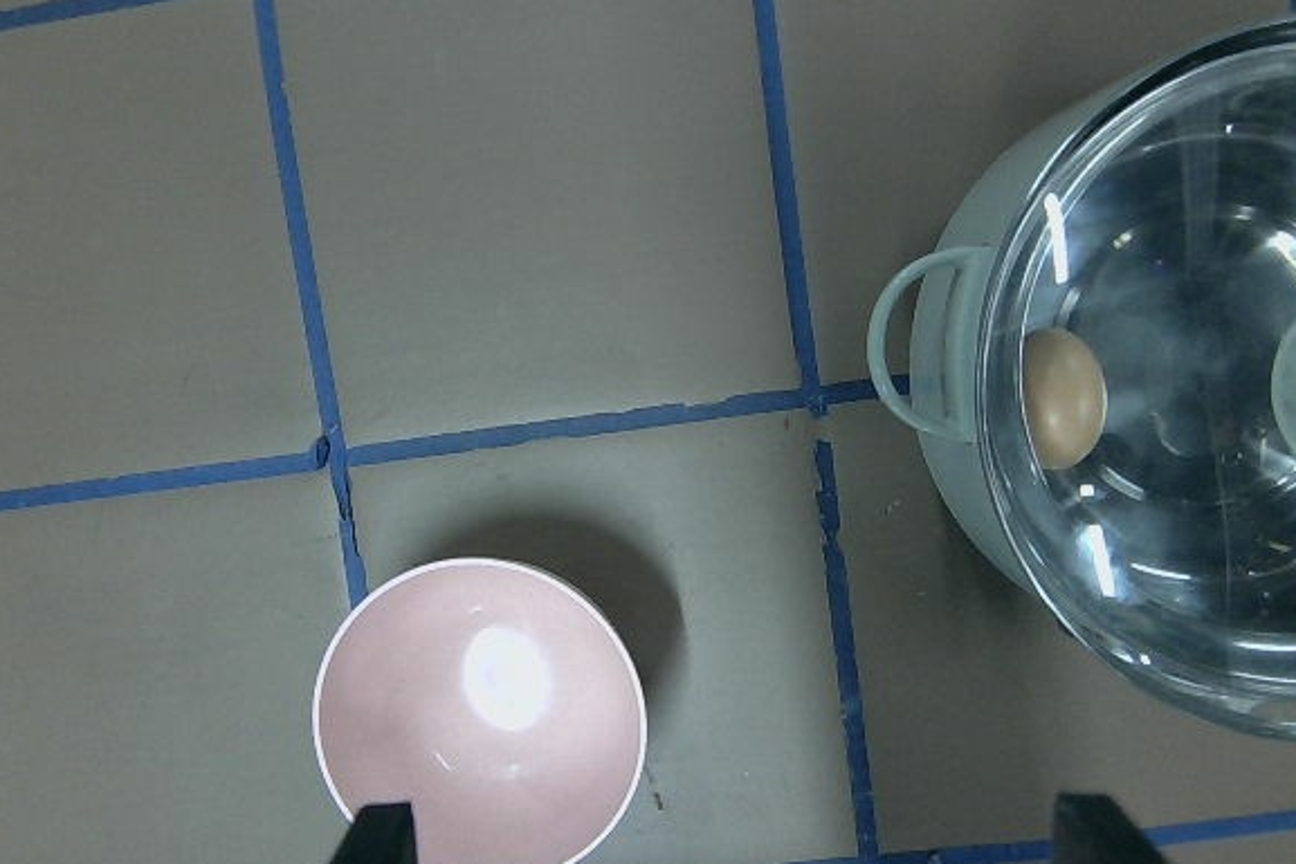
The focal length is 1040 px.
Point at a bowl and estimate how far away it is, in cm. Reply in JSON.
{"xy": [477, 701], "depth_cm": 52.3}
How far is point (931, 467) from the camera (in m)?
0.467
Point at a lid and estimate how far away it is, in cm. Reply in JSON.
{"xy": [1171, 331], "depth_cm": 46.0}
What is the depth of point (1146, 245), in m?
0.455
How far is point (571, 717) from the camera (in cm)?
51.7
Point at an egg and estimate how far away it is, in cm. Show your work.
Location: (1068, 398)
Opposite edges: (1064, 331), (1064, 467)
Size in pixels = 467 - 331 = 136 px
Physical size ≈ 5.6 cm
Depth = focal length × physical size / size in pixels = 1040 × 5.6 / 136 = 42.8 cm
